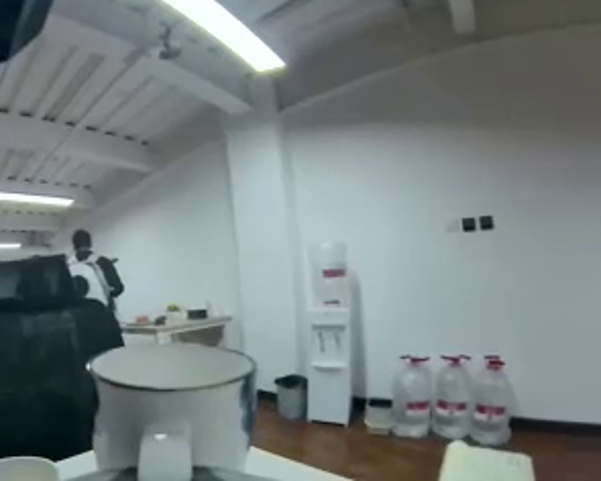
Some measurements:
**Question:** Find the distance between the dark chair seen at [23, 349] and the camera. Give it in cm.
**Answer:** approximately 52.8 cm

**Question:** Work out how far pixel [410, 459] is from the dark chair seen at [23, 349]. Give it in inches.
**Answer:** approximately 75.6 in

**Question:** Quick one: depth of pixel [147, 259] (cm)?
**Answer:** approximately 322.2 cm

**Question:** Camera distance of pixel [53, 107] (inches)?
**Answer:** approximately 83.6 in

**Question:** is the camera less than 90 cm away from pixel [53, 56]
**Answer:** no

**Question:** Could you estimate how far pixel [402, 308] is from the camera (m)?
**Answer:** approximately 2.183 m

